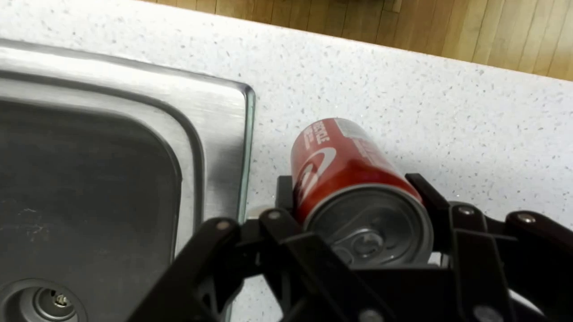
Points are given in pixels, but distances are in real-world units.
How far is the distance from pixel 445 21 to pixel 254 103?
1.143 meters

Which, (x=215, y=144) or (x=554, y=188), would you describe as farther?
(x=554, y=188)

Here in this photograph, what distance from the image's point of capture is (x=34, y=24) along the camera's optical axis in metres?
0.224

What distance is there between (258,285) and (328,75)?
192 millimetres

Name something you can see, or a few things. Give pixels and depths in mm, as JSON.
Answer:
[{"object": "sink", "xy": [223, 138], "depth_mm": 246}]

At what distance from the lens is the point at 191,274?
9.2 cm

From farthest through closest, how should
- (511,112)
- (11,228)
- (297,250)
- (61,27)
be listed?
(11,228)
(511,112)
(61,27)
(297,250)

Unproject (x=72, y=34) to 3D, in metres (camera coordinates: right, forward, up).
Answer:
(-0.150, 0.228, 0.089)

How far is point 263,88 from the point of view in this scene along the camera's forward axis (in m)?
0.247

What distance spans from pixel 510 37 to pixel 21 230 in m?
1.453

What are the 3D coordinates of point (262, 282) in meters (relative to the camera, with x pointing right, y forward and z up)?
(-0.024, 0.296, -0.109)

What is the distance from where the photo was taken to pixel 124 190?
1.210 ft

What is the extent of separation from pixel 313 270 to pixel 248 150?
172mm

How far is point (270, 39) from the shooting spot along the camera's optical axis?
0.240 meters

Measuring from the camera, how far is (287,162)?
262mm

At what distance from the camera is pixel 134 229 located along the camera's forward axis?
380mm

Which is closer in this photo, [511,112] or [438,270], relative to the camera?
[438,270]

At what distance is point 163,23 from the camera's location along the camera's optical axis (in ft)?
0.761
